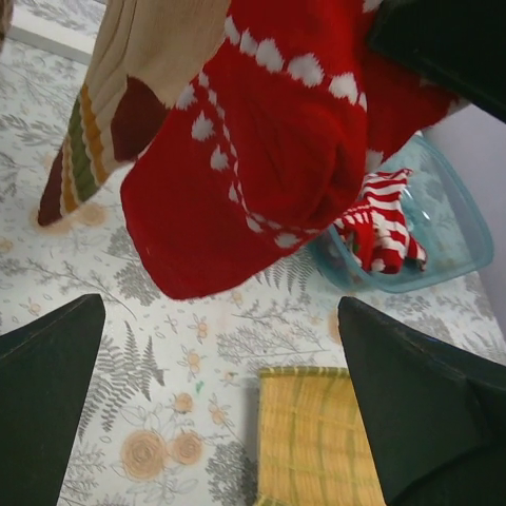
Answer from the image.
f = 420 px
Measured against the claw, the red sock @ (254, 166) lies right.
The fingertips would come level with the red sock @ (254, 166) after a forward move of 0.03 meters.
